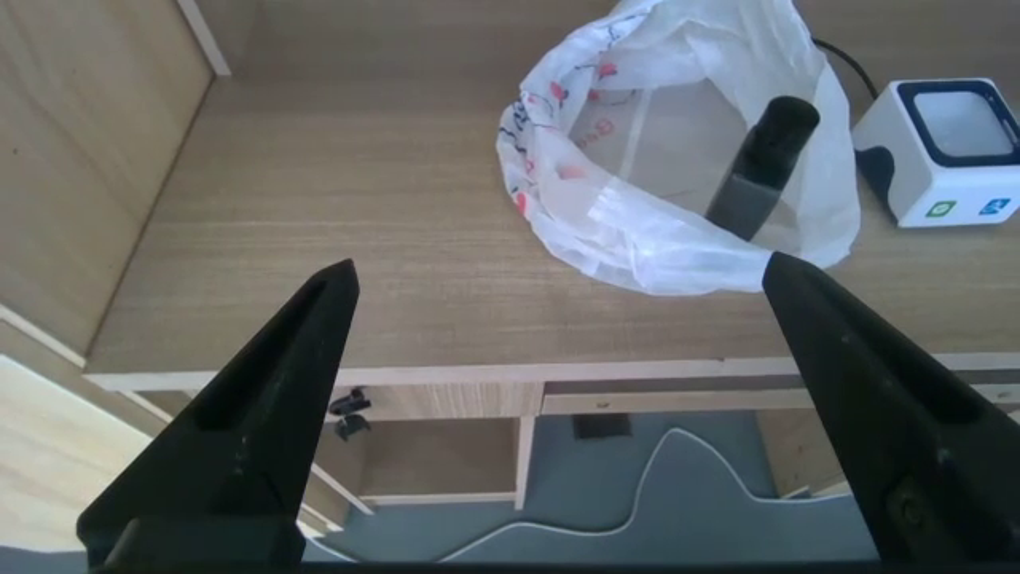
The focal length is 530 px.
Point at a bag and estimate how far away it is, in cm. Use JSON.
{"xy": [635, 112], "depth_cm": 49.9}
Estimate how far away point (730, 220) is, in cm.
35.6
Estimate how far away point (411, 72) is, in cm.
53.2
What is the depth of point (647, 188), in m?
0.451
